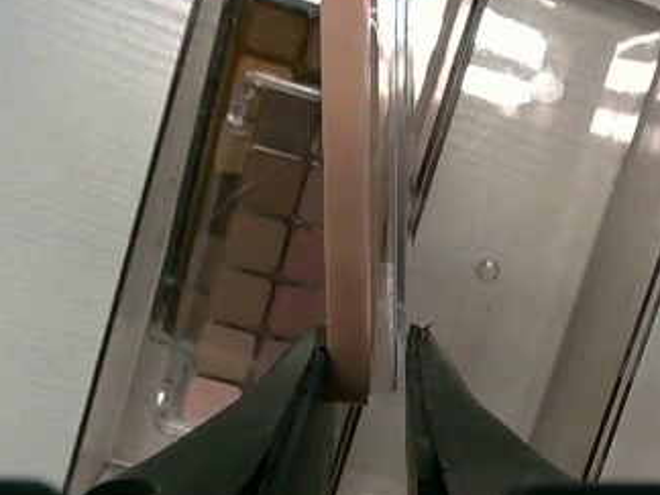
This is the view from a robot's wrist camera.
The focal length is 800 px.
please estimate depth for the spot at <591, 113>
(in inches)
approximately 11.6 inches
How far does the spot at <646, 49> sit from the spot at <296, 300> in inches?
approximately 6.3 inches
Which object lies further away from the lens, the spot at <646, 49> or the spot at <351, 58>?
the spot at <646, 49>
Distance from the spot at <351, 58> to the spot at <84, 361> in inches?
approximately 9.0 inches
